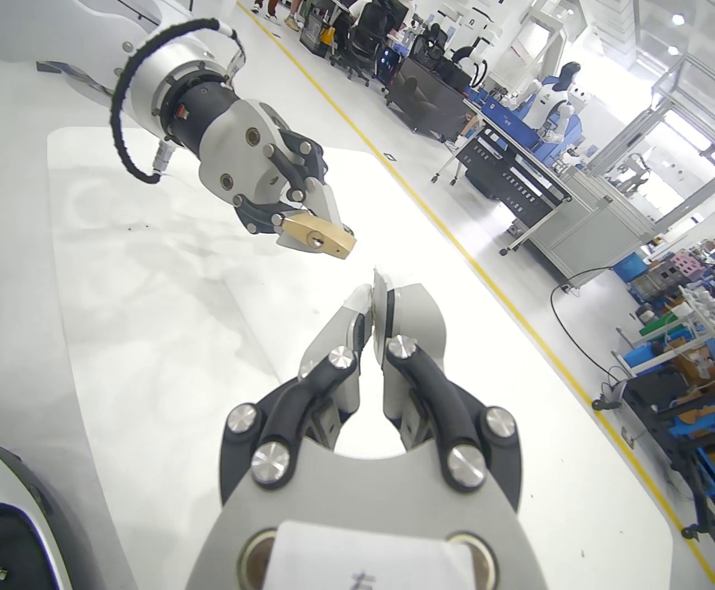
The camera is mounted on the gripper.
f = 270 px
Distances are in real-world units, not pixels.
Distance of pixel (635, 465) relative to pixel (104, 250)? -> They're about 2.64 meters apart.
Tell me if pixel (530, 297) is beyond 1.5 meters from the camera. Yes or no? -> Yes
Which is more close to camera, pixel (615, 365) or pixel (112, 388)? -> Pixel (112, 388) is closest.
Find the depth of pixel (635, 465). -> Approximately 1.52 meters.
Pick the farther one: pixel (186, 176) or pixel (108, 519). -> Pixel (186, 176) is the farther one.
